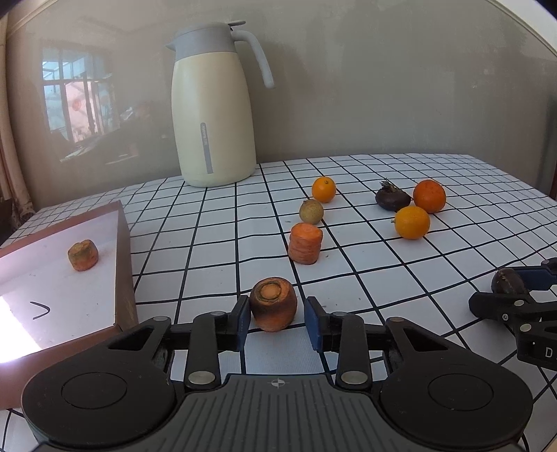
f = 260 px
(1) Estimate the distance between the camera and the point at <261, 80>. Use centimeters. Answer in a sentence.
Solution: From the viewpoint of this photo, the point at <261, 80> is 44.5 cm away.
(2) Compared with the point at <301, 281>, is the point at <385, 224> farther from the camera?
Solution: Yes.
(3) how far is it the point at <389, 121> to the point at <443, 360>
Use centimeters. Answer in a sentence.
Solution: Measured in 3D, the distance from the point at <389, 121> to the point at <443, 360> is 59.0 cm.
(4) depth of the point at <389, 121>
Use centimeters. Answer in a sentence.
Solution: The camera is separated from the point at <389, 121> by 51.8 cm.
(5) Please report the distance between the lens and the point at <389, 341>. Use centimeters. Answer in a sentence.
Solution: As far as I can tell, the point at <389, 341> is 8.2 cm from the camera.
(6) Which is nearer in depth, the point at <443, 360> or the point at <454, 81>? Answer in a sentence.
Solution: Between the point at <443, 360> and the point at <454, 81>, the one closer to the camera is the point at <443, 360>.
